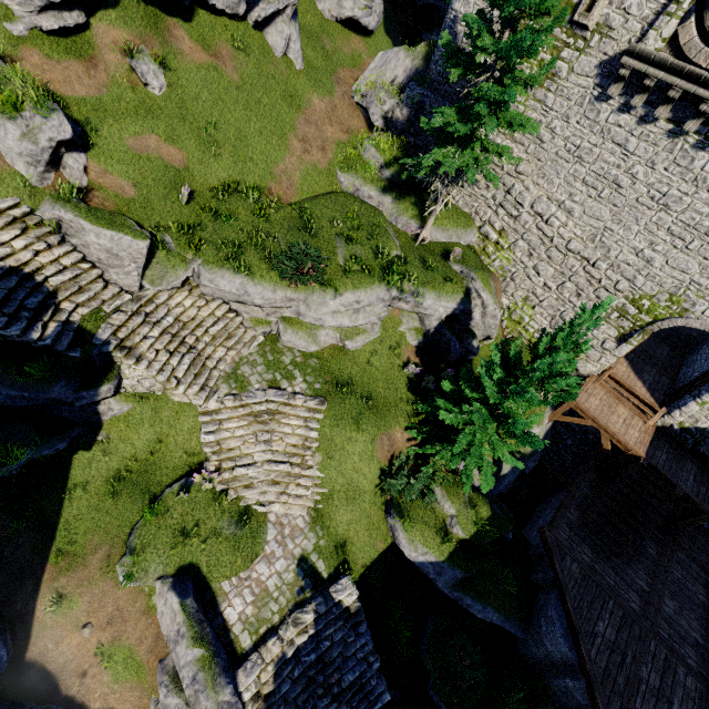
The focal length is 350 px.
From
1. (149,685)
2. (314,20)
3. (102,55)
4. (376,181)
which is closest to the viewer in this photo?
(149,685)

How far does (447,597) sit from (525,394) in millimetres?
9407

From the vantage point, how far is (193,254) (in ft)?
40.9

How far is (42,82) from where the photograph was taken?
1102 cm

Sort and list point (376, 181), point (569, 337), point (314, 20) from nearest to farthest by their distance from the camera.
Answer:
point (569, 337), point (376, 181), point (314, 20)

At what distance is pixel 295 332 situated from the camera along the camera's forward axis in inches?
549

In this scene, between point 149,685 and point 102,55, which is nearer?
point 149,685

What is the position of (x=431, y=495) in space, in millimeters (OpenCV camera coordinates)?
(2800, 5136, 12891)

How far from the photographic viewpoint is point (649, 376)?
54.4ft

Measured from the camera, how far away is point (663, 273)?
43.9 ft

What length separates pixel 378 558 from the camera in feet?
42.8

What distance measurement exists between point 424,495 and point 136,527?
9.49 meters

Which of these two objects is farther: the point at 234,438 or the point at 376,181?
the point at 376,181

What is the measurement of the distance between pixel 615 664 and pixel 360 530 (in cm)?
859

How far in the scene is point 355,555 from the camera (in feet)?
40.9

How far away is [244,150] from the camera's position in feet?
48.5

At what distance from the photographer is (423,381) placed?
14.9m

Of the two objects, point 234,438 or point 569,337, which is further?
point 234,438

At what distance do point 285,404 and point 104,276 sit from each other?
7.20 m

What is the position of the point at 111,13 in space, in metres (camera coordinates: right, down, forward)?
(-8.10, -11.34, 11.80)

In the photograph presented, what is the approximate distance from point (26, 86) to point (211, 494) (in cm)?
1319

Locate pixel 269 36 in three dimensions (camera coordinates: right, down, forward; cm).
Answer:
(-379, -1424, 1585)

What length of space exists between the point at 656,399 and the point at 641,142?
10.4 metres
